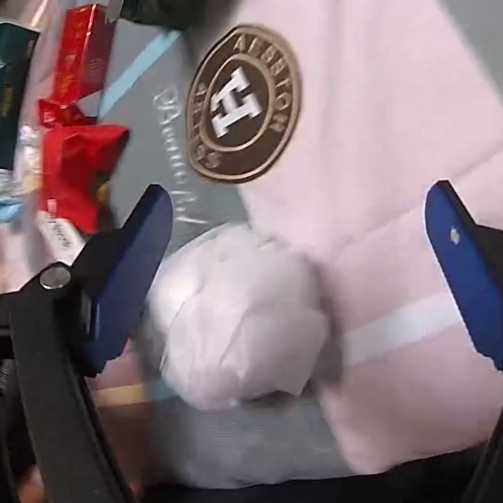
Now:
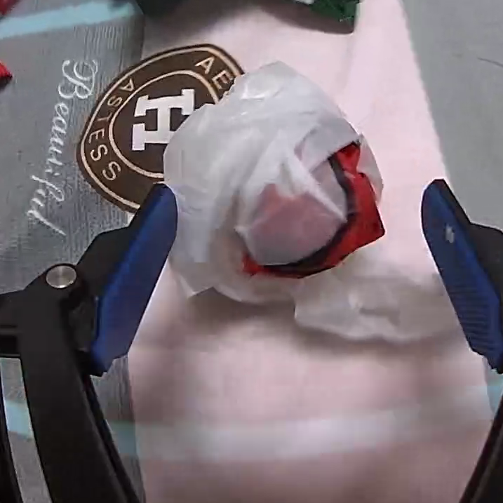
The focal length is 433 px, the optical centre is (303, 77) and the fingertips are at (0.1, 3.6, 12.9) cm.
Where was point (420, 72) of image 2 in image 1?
out of view
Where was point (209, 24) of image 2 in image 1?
[230, 10]
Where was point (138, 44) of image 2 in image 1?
[192, 55]
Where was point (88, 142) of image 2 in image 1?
[192, 147]
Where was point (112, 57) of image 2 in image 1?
[180, 75]
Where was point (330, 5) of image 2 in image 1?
out of view
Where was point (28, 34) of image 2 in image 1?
[125, 93]
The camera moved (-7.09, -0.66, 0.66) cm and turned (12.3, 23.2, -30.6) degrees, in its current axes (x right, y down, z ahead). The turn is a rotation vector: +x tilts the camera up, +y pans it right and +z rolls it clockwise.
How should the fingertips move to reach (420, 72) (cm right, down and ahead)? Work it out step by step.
In image 1: out of view, so can't triangulate
Depth ≈ 19.0 cm
Right of the camera ≈ 5.3 cm
Down from the camera ≈ -0.2 cm
From the fingertips = (right, down, depth) - fingertips = (5.3, -0.2, 19.0) - (0.1, 3.6, 12.9) = (5.2, -3.8, 6.1) cm
Between the fingers? no
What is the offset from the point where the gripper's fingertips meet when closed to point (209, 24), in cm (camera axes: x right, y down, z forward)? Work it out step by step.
In image 1: (230, 10)
Lens distortion: small
Without the rotation = (230, 10) rotated by (-12.3, -23.2, 30.6) degrees = (65, 16)
Disparity in x = 65 - 209 = -144 px
Pixels from centre = 65 - 303 = -238 px
Depth = (focal length × move right - pixels from centre × move ahead) / disparity = (433 × (-7.09) - (-238) × 0.66) / (-144) = (-3069.97 - (-157.08)) / (-144) = -2912.89 / (-144) = 20.2 cm
Right of the camera = (x - centre x) × depth / focal length = (209 - 303) × 20.2 / 433 = -4.4 cm
Down from the camera = (y - centre y) × depth / focal length = (24 - 77) × 20.2 / 433 = -2.5 cm
From the fingertips = (right, down, depth) - fingertips = (-4.4, -2.5, 20.2) - (0.1, 3.6, 12.9) = (-4.5, -6.1, 7.3) cm
Between the fingers? no
